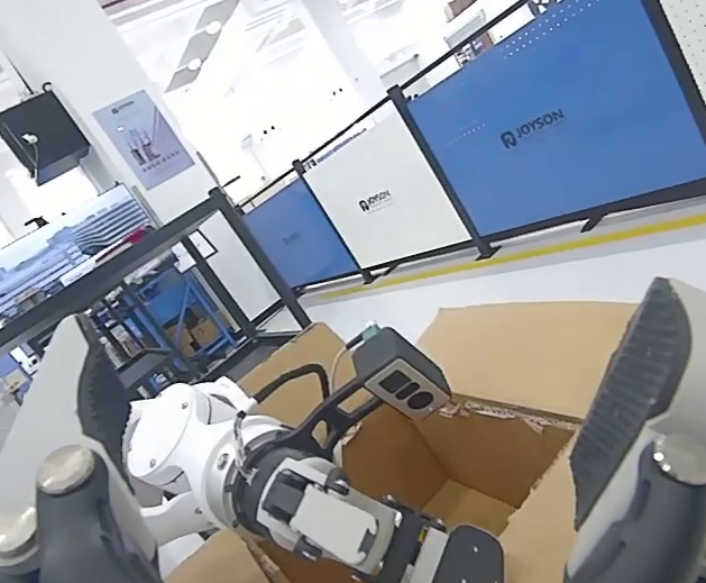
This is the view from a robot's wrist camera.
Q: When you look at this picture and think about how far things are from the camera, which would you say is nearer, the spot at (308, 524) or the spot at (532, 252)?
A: spot at (308, 524)
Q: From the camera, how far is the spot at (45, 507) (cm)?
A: 7.9
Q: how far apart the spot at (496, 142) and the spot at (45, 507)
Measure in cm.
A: 294.3
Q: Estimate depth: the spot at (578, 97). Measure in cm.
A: 232.2
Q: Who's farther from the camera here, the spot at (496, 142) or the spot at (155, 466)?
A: spot at (496, 142)
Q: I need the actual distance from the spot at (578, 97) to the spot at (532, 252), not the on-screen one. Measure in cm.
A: 86.3
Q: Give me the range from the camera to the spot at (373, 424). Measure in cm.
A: 63.4
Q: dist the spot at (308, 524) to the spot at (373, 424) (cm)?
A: 39.3
